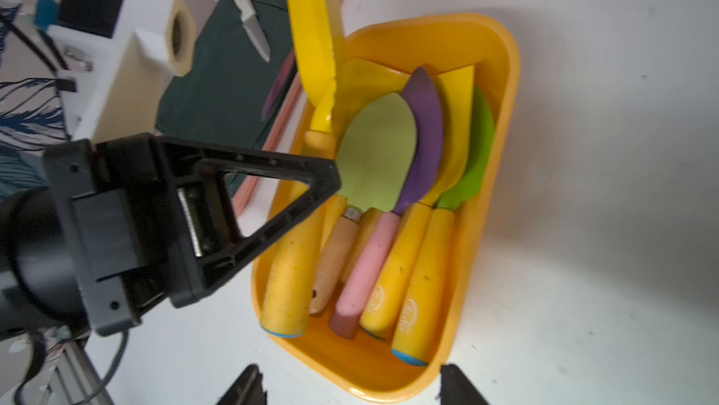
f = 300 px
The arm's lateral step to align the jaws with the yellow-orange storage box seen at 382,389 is 2.0 cm right.
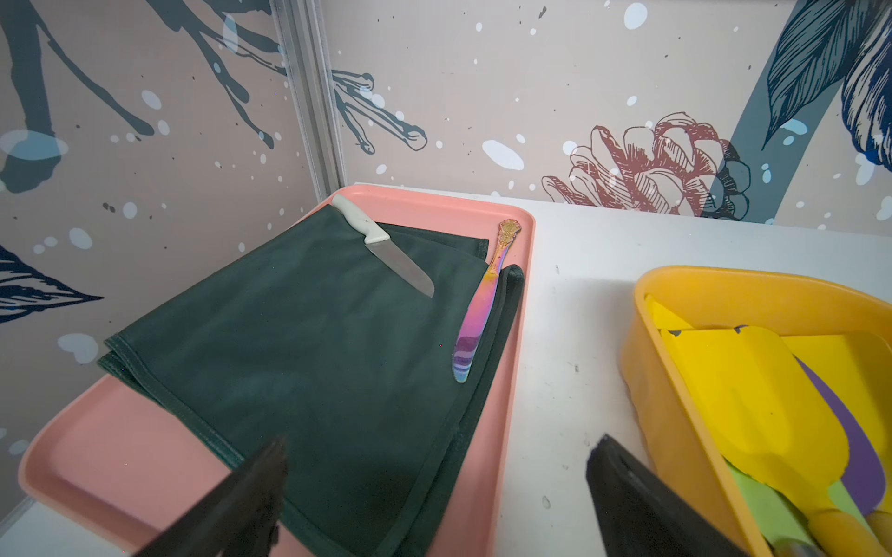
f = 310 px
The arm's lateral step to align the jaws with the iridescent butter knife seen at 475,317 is 2.9 cm right.
